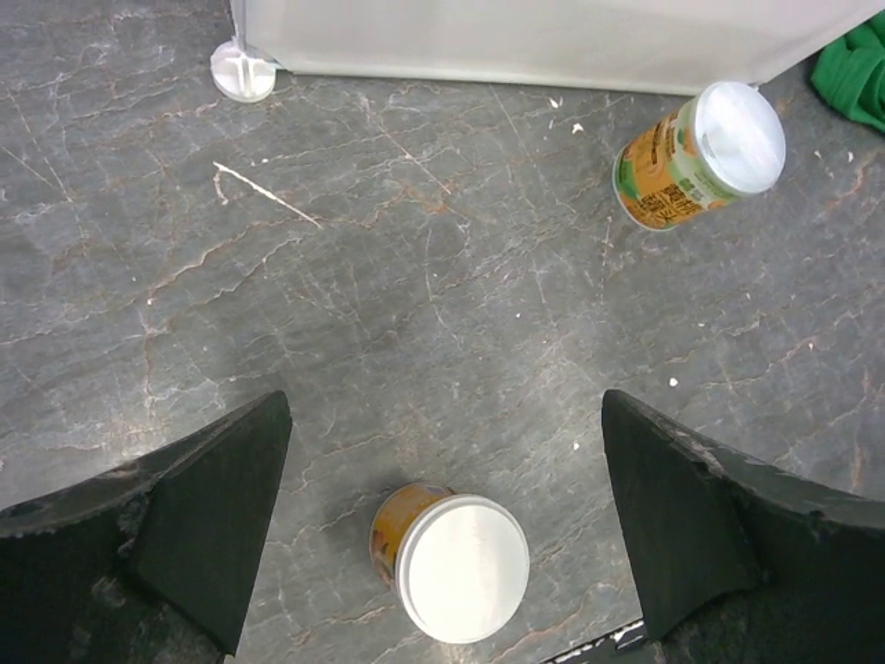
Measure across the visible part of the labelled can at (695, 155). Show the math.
Actual span ≈ 6.9 cm
Edges: (668, 116), (729, 202)
Span in pixels = √((729 − 668)² + (202 − 116)²) = 105 px
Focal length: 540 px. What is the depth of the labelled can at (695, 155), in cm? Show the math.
Distance = focal length × actual span / span in pixels = 540 × 6.9 / 105 = 35.5 cm
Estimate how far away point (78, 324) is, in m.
0.271
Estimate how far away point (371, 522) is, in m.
0.308
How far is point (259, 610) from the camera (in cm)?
28.2
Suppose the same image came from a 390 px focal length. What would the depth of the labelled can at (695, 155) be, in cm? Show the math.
Distance = focal length × actual span / span in pixels = 390 × 6.9 / 105 = 25.6 cm
